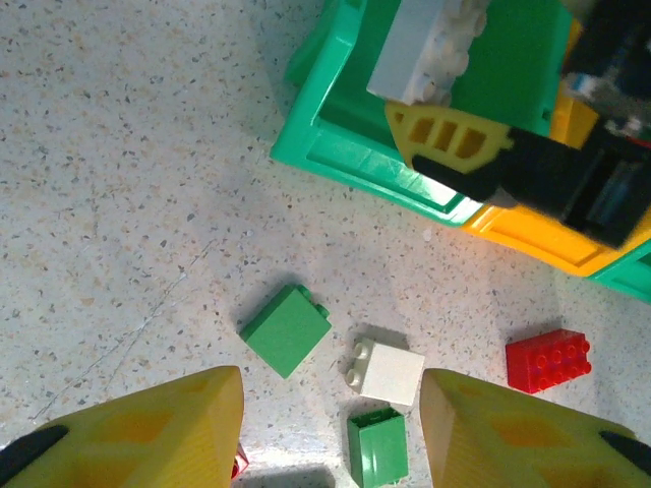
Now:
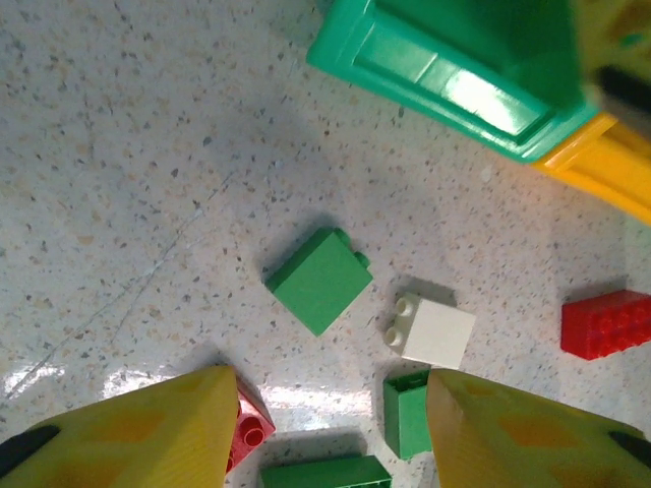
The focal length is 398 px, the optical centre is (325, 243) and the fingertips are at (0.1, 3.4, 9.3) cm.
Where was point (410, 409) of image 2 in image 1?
[371, 443]
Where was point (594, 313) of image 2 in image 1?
[533, 351]
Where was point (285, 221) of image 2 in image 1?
[256, 280]
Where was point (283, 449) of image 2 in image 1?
[258, 486]
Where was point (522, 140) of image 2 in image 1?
[448, 209]
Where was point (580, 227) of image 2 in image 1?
[514, 275]
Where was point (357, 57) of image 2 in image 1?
[309, 153]
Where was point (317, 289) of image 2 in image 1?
[284, 338]
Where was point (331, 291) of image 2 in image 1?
[295, 338]
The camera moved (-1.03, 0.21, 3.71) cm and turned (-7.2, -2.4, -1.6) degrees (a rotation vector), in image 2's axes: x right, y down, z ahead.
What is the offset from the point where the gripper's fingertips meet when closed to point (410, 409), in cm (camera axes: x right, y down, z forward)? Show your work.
Same point in image 1: (371, 443)
Lens distortion: small
Corrected for the turn = (371, 443) rotated by (7.2, 2.4, 1.6) degrees = (380, 386)
Parallax in x = 380 - 410 = -30 px
Pixels from centre = 380 - 325 = 55 px
Depth = (focal length · move right - pixels from centre · move ahead) / parallax = (398 · (-1.03) - 55 · 3.71) / (-30) = (-409.94 - 204.05) / (-30) = -613.99 / (-30) = 20.5 cm
Right of the camera = (x - centre x) · depth / focal length = (410 - 325) · 20.5 / 398 = 4.4 cm
Down from the camera = (y - centre y) · depth / focal length = (409 - 243) · 20.5 / 398 = 8.6 cm
From the fingertips = (right, down, depth) - fingertips = (4.4, 8.6, 20.5) - (0.1, 3.4, 9.3) = (4.3, 5.2, 11.2) cm
Is that point where the fingertips would close? no
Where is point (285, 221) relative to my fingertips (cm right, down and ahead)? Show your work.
Same point in image 1: (256, 280)
Lens distortion: small
Corrected for the turn = (256, 280) rotated by (7.2, 2.4, 1.6) degrees = (273, 228)
Parallax in x = 273 - 285 = -12 px
Pixels from centre = 273 - 325 = -52 px
Depth = (focal length · move right - pixels from centre · move ahead) / parallax = (398 · (-1.03) - (-52) · 3.71) / (-12) = (-409.94 - (-192.92)) / (-12) = -217.02 / (-12) = 18.1 cm
Right of the camera = (x - centre x) · depth / focal length = (285 - 325) · 18.1 / 398 = -1.8 cm
Down from the camera = (y - centre y) · depth / focal length = (221 - 243) · 18.1 / 398 = -1.0 cm
From the fingertips = (right, down, depth) - fingertips = (-1.8, -1.0, 18.1) - (0.1, 3.4, 9.3) = (-1.9, -4.4, 8.8) cm
Is that point where the fingertips would close? no
